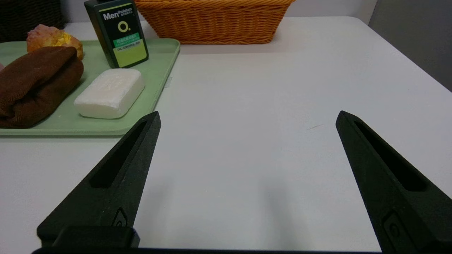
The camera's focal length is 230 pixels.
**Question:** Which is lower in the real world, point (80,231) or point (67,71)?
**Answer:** Point (67,71).

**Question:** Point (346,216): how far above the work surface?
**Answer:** About 0.0 in.

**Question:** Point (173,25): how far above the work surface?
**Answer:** About 1.4 in.

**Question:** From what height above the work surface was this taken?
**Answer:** About 7.3 in.

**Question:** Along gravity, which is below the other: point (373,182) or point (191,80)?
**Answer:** Point (191,80).

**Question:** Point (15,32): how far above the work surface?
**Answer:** About 0.8 in.

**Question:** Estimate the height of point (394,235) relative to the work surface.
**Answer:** About 4.3 in.

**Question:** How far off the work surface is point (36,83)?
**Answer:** About 1.8 in.

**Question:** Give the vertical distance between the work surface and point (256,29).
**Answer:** About 1.1 in.

